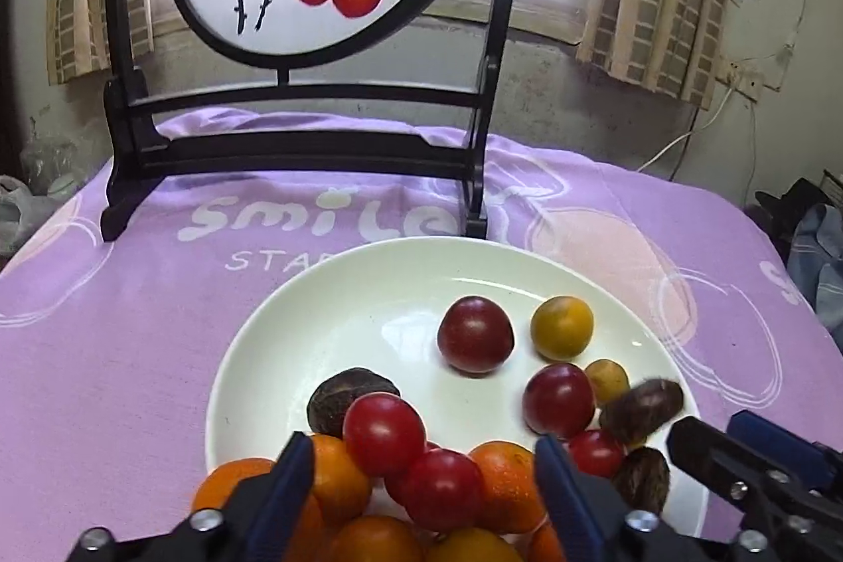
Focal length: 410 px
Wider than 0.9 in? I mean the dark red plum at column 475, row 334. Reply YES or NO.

YES

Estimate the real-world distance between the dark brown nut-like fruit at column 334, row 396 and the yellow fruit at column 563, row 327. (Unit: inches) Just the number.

5.2

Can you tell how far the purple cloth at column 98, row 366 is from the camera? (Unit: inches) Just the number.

7.9

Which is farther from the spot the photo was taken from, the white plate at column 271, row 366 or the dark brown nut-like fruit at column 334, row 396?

white plate

